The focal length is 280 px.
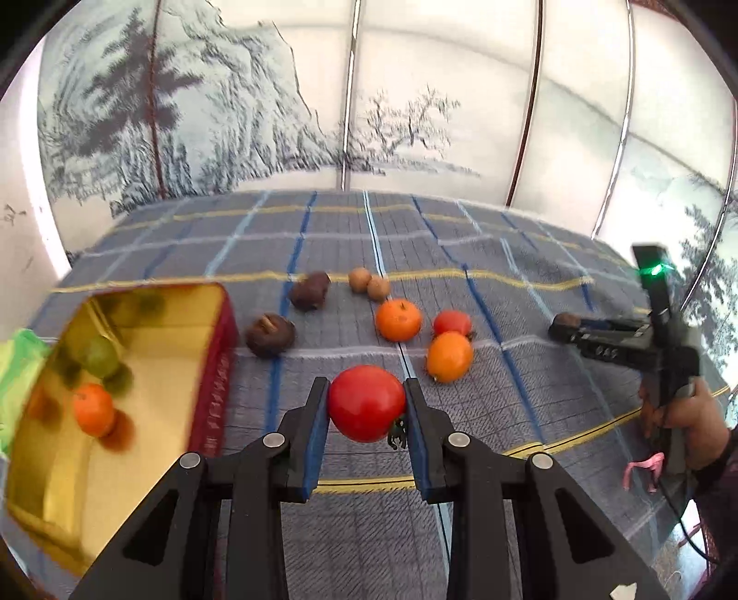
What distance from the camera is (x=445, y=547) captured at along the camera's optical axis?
4.74 inches

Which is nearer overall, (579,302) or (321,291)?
(321,291)

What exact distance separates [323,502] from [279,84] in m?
0.747

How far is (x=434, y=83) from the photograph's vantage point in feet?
1.702

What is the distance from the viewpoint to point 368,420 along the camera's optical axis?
0.318 feet

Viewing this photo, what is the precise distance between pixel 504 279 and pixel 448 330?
169mm

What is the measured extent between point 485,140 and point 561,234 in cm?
32.3

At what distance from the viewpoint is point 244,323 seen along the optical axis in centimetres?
24.7

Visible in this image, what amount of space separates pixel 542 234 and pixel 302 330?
1.829ft

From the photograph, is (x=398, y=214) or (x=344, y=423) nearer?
(x=344, y=423)

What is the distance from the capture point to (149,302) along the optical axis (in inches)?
8.14

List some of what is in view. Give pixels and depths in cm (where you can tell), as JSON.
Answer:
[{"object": "red tomato", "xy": [366, 402], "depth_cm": 9.9}, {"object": "open red toffee tin", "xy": [216, 383], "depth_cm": 16.4}, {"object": "green fruit", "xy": [99, 355]}]

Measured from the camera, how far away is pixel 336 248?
1.207ft

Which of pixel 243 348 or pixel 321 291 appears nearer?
pixel 243 348

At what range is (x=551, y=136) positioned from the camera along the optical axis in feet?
1.949

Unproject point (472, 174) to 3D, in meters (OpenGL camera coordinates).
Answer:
(0.292, 0.390, -0.688)

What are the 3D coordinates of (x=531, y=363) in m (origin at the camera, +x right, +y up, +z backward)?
(0.155, -0.047, -0.234)

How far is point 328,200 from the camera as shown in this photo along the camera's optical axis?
521 millimetres
